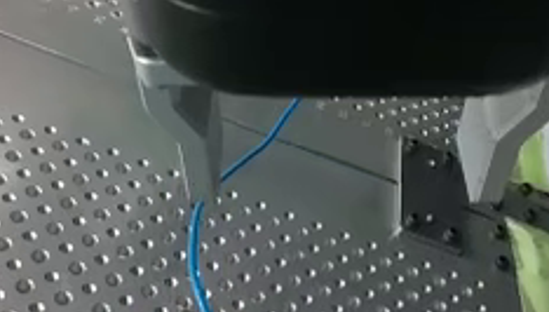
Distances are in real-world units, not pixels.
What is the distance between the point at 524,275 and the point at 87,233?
30.1cm

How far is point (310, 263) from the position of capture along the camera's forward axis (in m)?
0.444

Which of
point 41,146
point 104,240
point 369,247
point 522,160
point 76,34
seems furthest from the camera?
point 522,160

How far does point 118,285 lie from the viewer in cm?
38.9

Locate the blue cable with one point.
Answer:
(191, 252)

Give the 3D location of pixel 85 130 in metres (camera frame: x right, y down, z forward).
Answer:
(-0.120, -0.016, 0.456)

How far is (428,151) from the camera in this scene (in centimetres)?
55.6

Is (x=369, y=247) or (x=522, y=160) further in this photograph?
(x=522, y=160)

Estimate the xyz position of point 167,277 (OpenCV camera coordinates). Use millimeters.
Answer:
(-60, 68, 402)

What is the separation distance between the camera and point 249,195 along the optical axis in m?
0.466

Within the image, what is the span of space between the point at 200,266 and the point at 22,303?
99 mm

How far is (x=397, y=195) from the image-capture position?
0.516 metres

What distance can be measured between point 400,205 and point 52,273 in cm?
24.1

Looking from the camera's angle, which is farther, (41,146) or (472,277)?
(472,277)

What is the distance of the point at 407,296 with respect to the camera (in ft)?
1.484

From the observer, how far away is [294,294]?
0.424 m

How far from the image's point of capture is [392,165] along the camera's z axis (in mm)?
538

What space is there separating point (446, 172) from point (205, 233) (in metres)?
0.214
